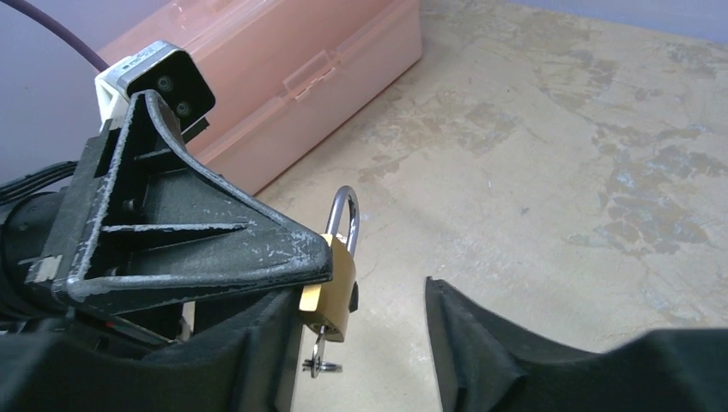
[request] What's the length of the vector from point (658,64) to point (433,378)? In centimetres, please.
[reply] 47 cm
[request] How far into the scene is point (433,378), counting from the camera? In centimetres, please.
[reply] 35 cm
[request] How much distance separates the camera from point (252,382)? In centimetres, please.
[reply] 7 cm
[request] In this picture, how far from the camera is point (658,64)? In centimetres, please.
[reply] 46 cm
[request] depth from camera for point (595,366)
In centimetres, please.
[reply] 4 cm
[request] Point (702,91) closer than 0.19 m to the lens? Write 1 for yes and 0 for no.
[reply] 0
